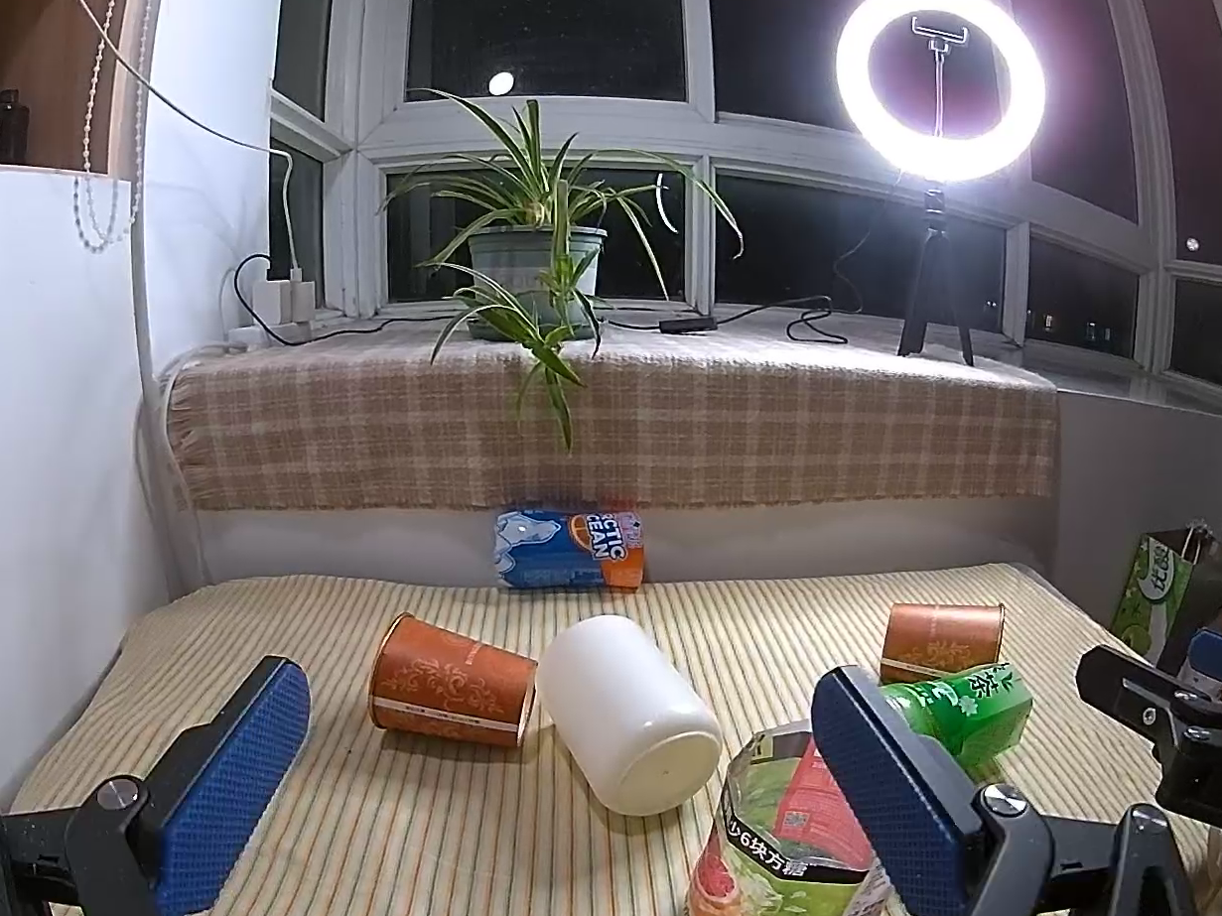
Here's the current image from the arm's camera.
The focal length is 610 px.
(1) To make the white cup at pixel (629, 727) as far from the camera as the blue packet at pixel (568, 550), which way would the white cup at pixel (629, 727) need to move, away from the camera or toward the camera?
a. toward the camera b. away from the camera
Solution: b
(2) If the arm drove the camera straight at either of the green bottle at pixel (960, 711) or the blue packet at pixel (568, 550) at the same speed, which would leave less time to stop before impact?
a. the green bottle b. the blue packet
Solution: a
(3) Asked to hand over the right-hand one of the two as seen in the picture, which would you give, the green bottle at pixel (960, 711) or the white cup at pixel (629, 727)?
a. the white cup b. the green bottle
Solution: b
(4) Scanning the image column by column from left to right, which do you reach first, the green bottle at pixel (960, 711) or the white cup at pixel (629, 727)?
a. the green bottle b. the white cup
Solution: b
